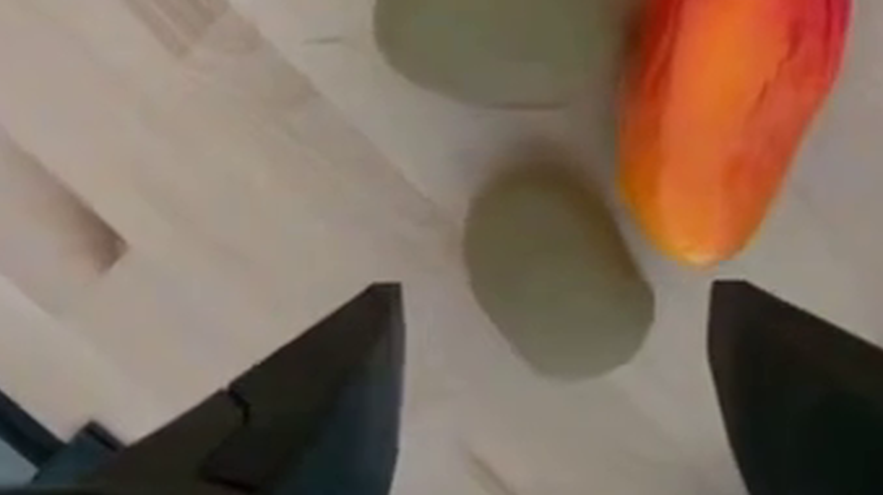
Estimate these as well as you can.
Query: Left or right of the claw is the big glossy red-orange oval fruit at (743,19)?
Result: Right.
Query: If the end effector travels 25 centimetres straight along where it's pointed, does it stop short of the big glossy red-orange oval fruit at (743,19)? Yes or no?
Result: No.
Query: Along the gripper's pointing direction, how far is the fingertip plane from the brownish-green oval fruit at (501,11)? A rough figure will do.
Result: 14 centimetres.
